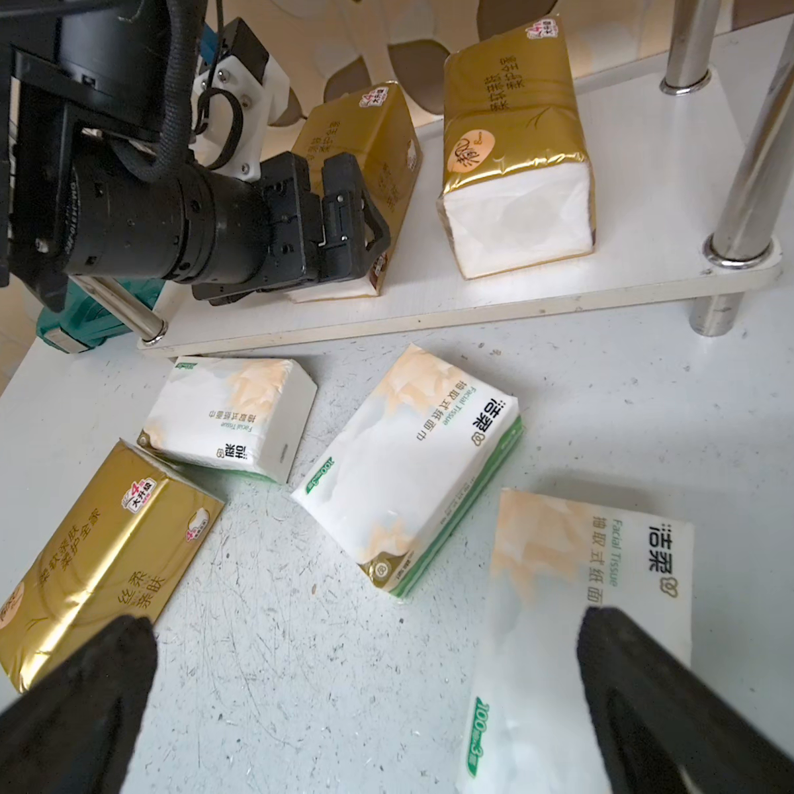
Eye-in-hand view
Scanning sideways across the image, starting from which edge, left or right, would the white tissue pack at pixel 229,411 turn up sooner? left
In a coordinate system for this image where y increases upward, would the gold tissue pack at pixel 110,566 get a higher y value than the white tissue pack at pixel 229,411? no
If you counted objects on each side of the photo's vertical midline, which side's count, left or right, would leave out the white tissue pack at pixel 229,411? right
On which side should I place a label so it sits over the gold tissue pack at pixel 110,566, right or left? left
